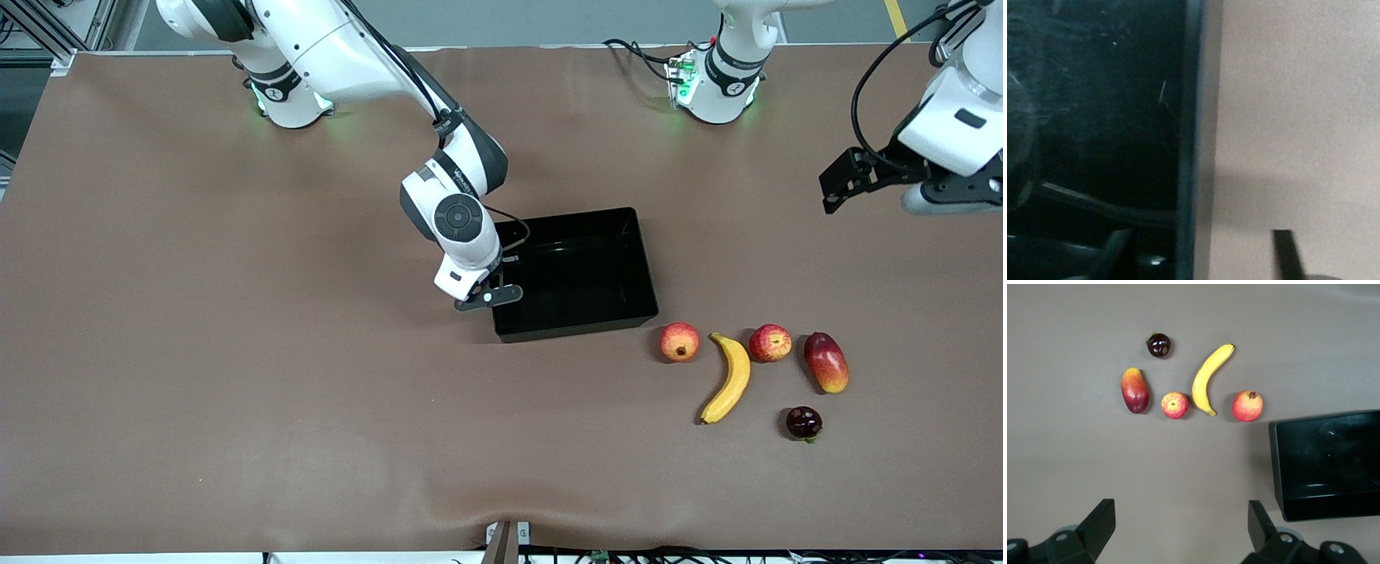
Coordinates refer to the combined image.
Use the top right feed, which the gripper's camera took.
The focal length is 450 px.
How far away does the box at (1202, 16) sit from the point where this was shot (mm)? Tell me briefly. 80 millimetres or so.
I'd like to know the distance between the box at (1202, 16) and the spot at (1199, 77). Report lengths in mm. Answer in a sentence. I get 11 millimetres.
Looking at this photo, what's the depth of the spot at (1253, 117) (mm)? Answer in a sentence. I'd say 190 millimetres.
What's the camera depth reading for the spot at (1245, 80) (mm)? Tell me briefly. About 185 millimetres.
